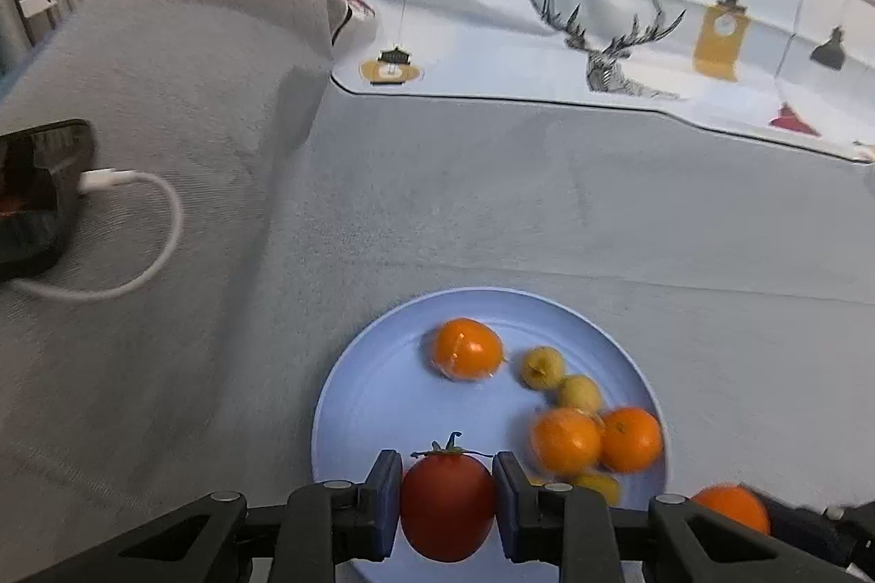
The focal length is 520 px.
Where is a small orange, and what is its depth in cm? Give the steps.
Position in the image: (466, 348)
Edge pixels: (433, 344), (502, 356)
Apparent span = √((502 − 433)² + (356 − 344)²) = 70 px
Physical span ≈ 3.9 cm
Depth = focal length × physical span / apparent span = 520 × 3.9 / 70 = 29.0 cm
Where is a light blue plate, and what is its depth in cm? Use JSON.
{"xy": [381, 395], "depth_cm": 28.0}
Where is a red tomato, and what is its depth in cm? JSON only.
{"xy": [447, 496], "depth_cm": 12.7}
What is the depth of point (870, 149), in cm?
45.4
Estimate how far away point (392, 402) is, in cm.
28.0
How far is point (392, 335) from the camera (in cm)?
29.0
